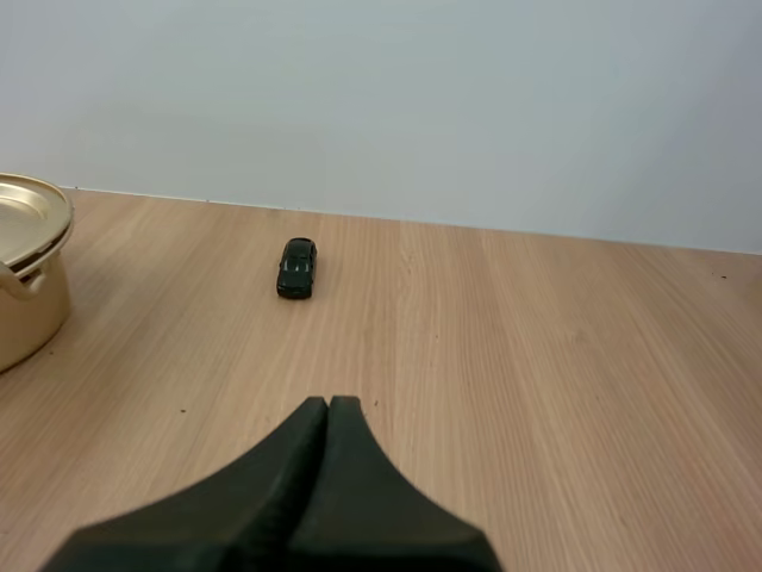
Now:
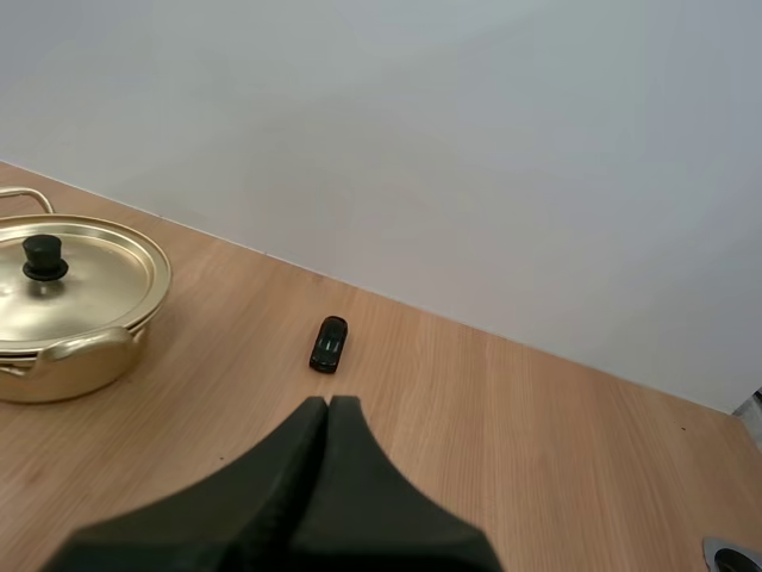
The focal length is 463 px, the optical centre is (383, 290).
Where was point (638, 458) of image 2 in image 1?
[685, 313]
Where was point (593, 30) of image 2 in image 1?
out of view
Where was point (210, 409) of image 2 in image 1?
[161, 361]
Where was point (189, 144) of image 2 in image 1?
[80, 84]
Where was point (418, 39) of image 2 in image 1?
out of view
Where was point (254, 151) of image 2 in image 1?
[157, 73]
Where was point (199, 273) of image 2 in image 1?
[130, 231]
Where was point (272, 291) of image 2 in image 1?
[221, 233]
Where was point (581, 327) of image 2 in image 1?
[582, 193]
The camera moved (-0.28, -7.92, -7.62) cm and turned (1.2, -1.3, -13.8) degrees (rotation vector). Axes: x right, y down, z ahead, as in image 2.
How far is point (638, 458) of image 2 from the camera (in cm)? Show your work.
Match in image 1: (685, 313)
Lens distortion: small
Without the rotation = (685, 313) rotated by (-1.2, 1.3, 13.8) degrees = (685, 397)
Disparity in y = 397 - 458 = -61 px
Pixels from centre = 397 - 290 = 107 px
Depth = (focal length · move down - pixels from centre · move ahead) / disparity = (463 · (-7.92) - 107 · (-7.62)) / (-61) = (-3666.96 - (-815.34)) / (-61) = -2851.62 / (-61) = 46.7 cm
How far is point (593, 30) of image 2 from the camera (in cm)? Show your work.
Match in image 1: out of view, so can't triangulate
Depth by eye ≈ 38.0 cm
